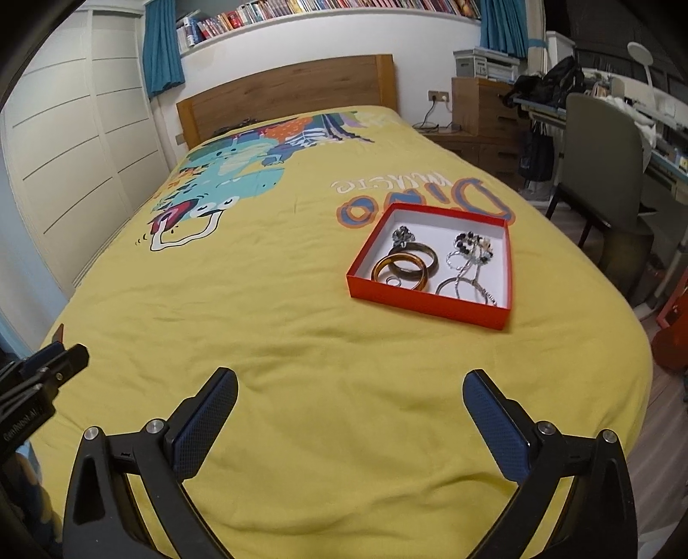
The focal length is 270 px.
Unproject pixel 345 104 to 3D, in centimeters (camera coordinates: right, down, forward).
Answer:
(-2.8, -127.8, 146.4)

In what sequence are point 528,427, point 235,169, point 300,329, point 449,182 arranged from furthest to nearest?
point 235,169
point 449,182
point 300,329
point 528,427

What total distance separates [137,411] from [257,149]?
1.24m

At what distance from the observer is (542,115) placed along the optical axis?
905mm

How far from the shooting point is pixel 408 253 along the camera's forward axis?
0.39 metres

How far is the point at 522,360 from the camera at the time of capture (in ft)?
0.77

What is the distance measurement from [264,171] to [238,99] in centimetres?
115.9

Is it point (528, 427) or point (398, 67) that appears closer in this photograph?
point (528, 427)

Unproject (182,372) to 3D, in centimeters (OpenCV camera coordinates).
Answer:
(-22.0, 10.4, 28.8)

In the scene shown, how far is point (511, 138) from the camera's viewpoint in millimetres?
1342

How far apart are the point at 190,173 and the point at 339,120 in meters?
0.84

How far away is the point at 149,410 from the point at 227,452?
0.15 m

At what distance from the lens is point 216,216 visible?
1.896 feet

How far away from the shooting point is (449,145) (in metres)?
1.43

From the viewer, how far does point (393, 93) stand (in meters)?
1.43

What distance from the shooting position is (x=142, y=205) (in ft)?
4.25

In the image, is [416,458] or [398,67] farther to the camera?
[398,67]

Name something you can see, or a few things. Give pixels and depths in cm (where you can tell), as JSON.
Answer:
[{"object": "grey chair", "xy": [602, 163]}, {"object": "beaded bracelet", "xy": [471, 248]}, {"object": "amber bangle", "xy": [399, 270]}, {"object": "small brooch", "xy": [402, 235], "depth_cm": 41.8}, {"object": "dark bangle", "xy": [434, 265]}]
